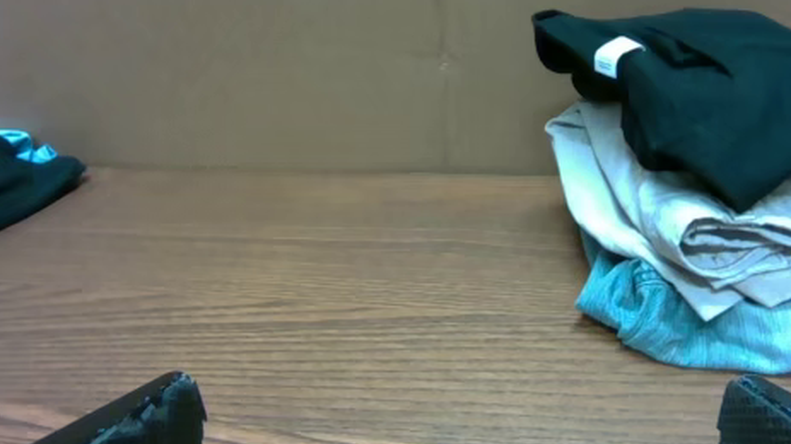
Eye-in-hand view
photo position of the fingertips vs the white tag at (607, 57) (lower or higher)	lower
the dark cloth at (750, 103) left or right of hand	right
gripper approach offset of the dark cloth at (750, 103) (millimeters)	265
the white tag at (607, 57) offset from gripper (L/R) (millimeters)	right 98
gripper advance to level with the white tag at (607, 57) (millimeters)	313
